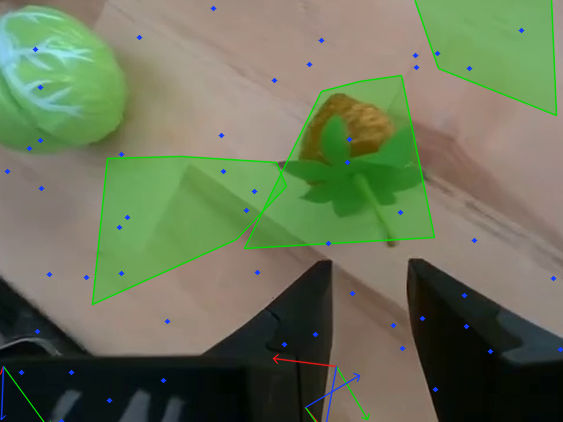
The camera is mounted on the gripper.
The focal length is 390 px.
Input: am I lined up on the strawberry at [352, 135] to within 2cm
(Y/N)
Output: N.
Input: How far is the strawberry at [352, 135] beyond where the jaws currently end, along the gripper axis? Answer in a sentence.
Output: The forward distance from the fingertips along the tool axis to the strawberry at [352, 135] is 1.4cm.
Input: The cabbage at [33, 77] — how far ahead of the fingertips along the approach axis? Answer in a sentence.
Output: Depth-wise, along the approach, the cabbage at [33, 77] lies in front of the fingers by 3.0cm.
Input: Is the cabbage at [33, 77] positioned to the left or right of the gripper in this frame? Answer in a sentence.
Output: In the photo, the cabbage at [33, 77] is found to the left of the gripper.
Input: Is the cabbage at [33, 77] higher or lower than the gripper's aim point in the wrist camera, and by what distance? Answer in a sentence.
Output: To line the gripper up with the cabbage at [33, 77] in its own frame, it must move 5.2cm up.
